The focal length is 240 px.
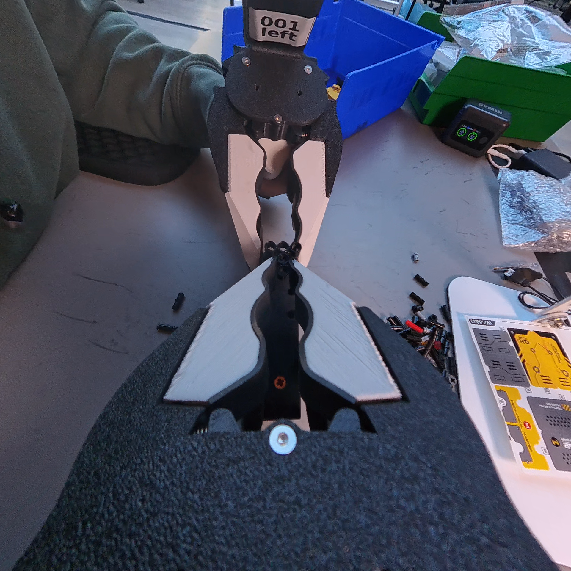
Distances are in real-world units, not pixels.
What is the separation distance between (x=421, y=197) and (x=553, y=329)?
21.2 centimetres

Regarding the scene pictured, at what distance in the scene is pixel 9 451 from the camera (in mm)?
155

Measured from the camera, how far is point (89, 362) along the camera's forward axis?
0.611 feet

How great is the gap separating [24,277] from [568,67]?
861mm

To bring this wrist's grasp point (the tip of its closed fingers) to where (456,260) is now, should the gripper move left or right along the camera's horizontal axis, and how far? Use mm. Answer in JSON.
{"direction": "right", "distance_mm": 208}

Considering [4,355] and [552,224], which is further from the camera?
[552,224]

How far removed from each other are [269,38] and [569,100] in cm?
57.2

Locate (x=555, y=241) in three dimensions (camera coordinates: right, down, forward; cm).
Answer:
(33.6, -5.5, 29.7)

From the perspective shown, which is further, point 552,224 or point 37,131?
point 552,224

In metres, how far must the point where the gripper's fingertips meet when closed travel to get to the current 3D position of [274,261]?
0.023

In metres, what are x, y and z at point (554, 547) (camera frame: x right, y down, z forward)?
(0.185, 0.180, 0.164)

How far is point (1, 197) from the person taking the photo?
0.644ft

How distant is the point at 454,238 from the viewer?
0.309m

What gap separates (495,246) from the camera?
31.2cm

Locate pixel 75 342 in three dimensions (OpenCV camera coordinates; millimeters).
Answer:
(-168, 46, 191)

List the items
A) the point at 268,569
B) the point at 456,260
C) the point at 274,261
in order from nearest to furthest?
the point at 268,569 < the point at 274,261 < the point at 456,260

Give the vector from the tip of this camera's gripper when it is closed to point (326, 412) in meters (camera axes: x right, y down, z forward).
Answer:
(0.013, 0.053, -0.080)

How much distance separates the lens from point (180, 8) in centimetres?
242.3

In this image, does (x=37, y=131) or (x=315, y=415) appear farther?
(x=37, y=131)

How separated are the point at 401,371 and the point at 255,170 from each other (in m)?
0.155

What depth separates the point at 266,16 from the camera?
0.138 meters

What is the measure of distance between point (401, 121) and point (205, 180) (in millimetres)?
390

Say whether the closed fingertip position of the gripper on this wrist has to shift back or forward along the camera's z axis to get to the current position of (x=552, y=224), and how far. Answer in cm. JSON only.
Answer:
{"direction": "forward", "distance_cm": 14.2}

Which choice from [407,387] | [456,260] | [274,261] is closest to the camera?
[407,387]

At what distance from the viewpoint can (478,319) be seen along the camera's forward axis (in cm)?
24.3

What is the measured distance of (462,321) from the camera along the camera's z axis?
9.64 inches

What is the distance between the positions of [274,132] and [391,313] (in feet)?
0.640
